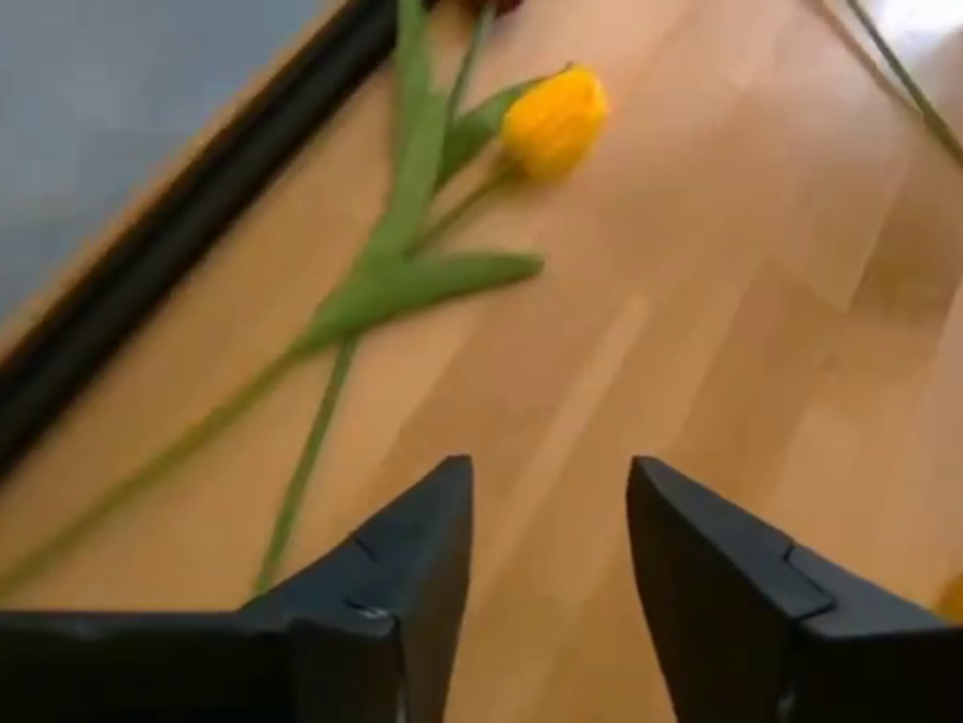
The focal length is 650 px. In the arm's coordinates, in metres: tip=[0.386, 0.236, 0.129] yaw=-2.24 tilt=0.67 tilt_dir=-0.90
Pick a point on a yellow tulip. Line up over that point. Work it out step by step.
Yellow tulip: at (554, 119)
Going straight down, the gripper lands at: (462, 530)
Gap right in the picture ≈ 0.031 m
Gap up in the picture ≈ 0.157 m
Picture right, in the arm's axes = (cos(yaw), sin(yaw)) = (cos(-2.24), sin(-2.24)) = (-0.620, -0.784)
Picture up, in the arm's axes = (-sin(yaw), cos(yaw)) = (0.784, -0.620)
Move = gap right × picture right + gap up × picture up = 0.031 × (-0.620, -0.784) + 0.157 × (0.784, -0.620) = (0.104, -0.122) m
New position = tip + move = (0.386, 0.236) + (0.104, -0.122) = (0.490, 0.114) m
Distance to move = √(0.104² + (-0.122)²) = 0.160 m
Lined up to begin with (within 0.02 m)? 0.160 ≥ 0.02, so no
